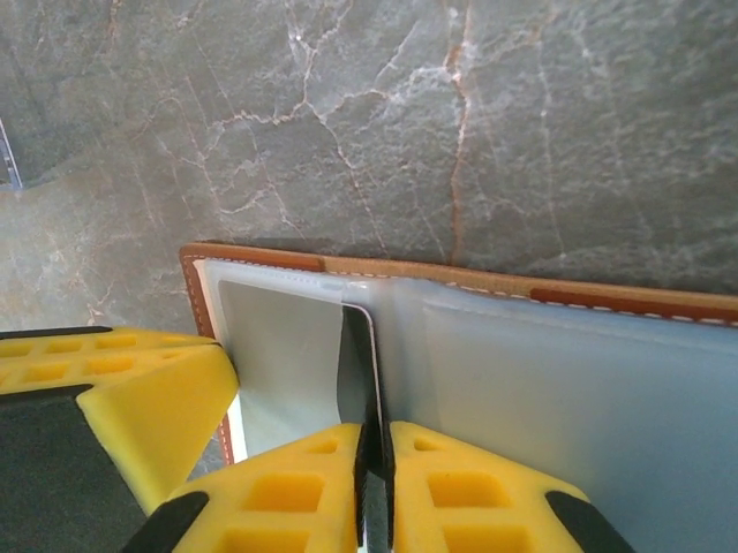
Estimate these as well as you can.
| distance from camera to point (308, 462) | 7.2 cm. |
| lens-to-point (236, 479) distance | 6.7 cm. |
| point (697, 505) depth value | 6.2 cm. |
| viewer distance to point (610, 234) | 6.3 cm. |
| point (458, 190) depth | 7.4 cm. |
